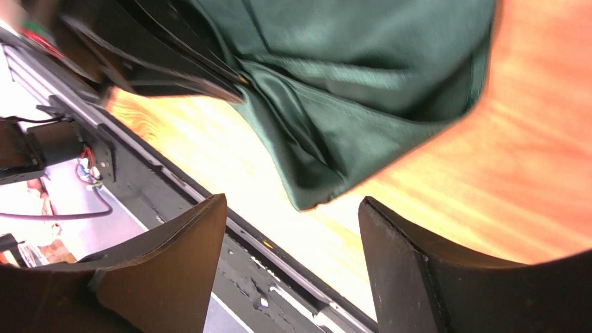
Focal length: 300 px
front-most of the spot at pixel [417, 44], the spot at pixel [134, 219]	The spot at pixel [417, 44]
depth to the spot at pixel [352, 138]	7.8 inches
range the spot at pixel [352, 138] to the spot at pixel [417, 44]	2.7 inches
